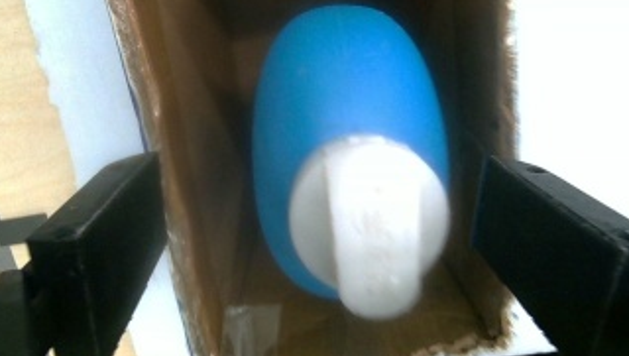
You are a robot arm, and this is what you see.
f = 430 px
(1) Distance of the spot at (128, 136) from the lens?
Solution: Roughly 27.9 centimeters from the viewpoint.
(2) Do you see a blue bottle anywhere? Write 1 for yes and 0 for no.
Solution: 1
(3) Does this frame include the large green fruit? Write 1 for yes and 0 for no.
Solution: 0
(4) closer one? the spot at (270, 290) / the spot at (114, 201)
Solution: The spot at (114, 201), I think.
